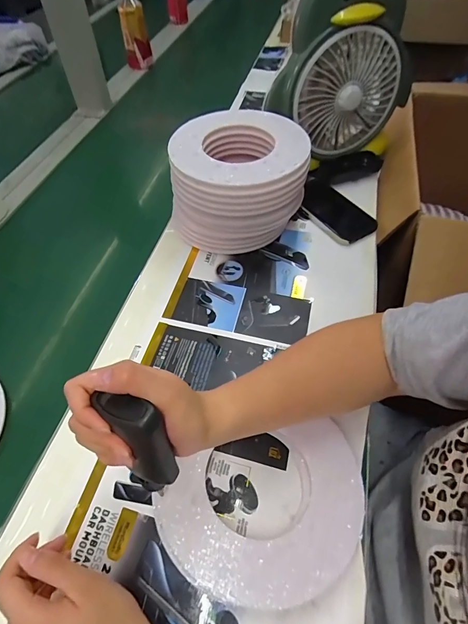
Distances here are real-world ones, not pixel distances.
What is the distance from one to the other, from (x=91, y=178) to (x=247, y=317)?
1.504 feet

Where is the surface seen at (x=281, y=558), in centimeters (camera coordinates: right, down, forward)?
(4.0, 21.6, 31.1)

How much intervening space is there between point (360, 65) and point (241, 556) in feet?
2.358

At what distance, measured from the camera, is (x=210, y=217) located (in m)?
0.481

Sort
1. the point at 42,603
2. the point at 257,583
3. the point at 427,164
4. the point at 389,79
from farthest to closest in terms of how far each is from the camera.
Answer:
1. the point at 427,164
2. the point at 389,79
3. the point at 257,583
4. the point at 42,603

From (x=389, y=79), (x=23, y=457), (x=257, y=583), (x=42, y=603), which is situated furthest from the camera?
(x=389, y=79)

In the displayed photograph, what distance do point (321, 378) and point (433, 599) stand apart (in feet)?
0.585

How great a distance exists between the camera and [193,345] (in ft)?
1.501

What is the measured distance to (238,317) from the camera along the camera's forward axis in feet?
1.591

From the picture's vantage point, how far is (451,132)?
2.678ft

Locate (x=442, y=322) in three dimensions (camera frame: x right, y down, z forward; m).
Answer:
(0.177, 0.009, 0.313)

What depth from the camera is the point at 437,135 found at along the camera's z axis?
0.830 metres

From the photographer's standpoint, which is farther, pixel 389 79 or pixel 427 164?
pixel 427 164

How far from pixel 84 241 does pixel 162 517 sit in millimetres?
545

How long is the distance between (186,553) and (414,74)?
2.561m

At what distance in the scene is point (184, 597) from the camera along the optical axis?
1.018 feet

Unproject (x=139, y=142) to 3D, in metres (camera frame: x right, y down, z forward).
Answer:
(-0.216, -0.386, 0.781)

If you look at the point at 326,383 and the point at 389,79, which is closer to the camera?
the point at 326,383

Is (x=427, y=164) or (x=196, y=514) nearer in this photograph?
(x=196, y=514)

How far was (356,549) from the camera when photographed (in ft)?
1.057

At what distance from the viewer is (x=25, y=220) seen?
0.611 meters

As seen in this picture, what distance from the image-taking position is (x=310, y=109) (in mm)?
596

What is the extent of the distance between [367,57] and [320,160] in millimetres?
165
